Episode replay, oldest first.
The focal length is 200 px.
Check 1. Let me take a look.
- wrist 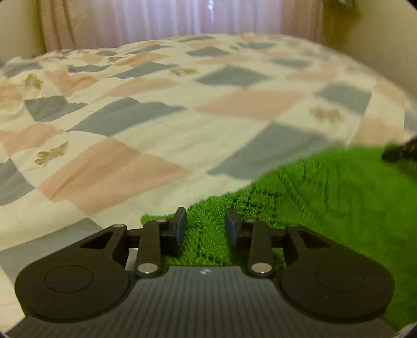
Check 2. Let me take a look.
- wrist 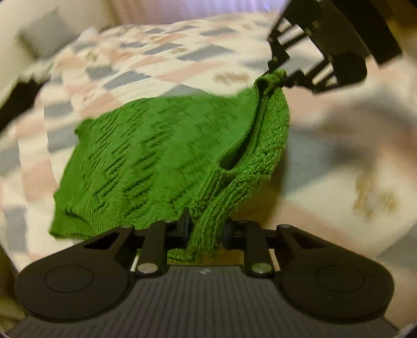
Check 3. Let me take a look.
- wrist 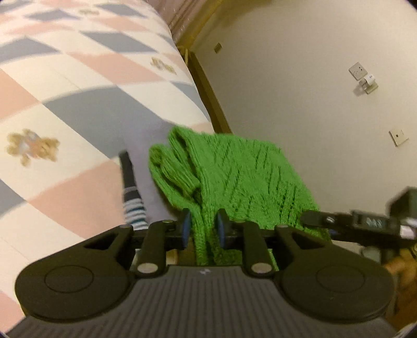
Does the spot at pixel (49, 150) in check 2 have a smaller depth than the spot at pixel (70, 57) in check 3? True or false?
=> False
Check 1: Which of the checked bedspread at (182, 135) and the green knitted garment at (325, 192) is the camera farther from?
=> checked bedspread
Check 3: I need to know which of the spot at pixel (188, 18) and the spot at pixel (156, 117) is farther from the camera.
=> spot at pixel (188, 18)
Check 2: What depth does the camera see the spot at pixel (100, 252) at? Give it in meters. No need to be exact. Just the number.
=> 0.07
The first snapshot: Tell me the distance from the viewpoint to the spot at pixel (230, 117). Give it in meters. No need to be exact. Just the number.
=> 0.31
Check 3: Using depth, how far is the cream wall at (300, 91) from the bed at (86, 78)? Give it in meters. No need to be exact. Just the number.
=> 1.15
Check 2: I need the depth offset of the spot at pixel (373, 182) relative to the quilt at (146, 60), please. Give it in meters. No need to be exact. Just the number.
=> -0.46
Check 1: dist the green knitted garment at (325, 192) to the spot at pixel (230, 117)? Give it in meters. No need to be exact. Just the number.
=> 0.20
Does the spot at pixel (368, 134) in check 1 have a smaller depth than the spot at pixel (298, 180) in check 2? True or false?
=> False
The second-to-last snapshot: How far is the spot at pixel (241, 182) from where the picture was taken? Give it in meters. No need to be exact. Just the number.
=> 0.14
